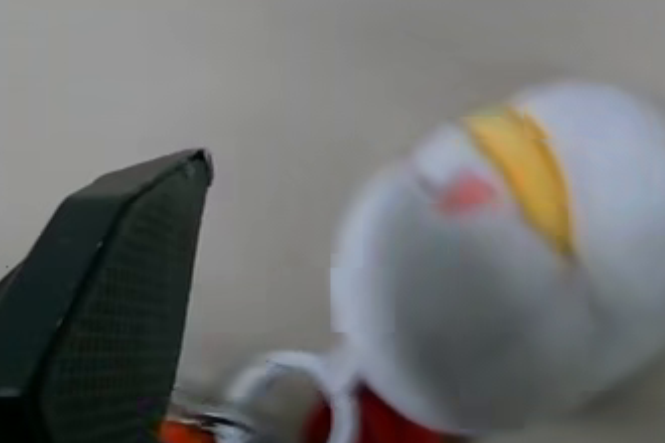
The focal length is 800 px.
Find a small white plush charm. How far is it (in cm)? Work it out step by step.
Position in the image: (526, 250)
Edge pixels: (459, 124), (595, 395)
Apparent span = √((595 − 459)² + (395 − 124)²) = 303 px
True span ≈ 4.6 cm
Depth = focal length × true span ÷ apparent span = 800 × 4.6 ÷ 303 = 12.1 cm
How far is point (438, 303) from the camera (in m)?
0.112
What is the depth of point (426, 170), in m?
0.123
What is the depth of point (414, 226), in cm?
11.6
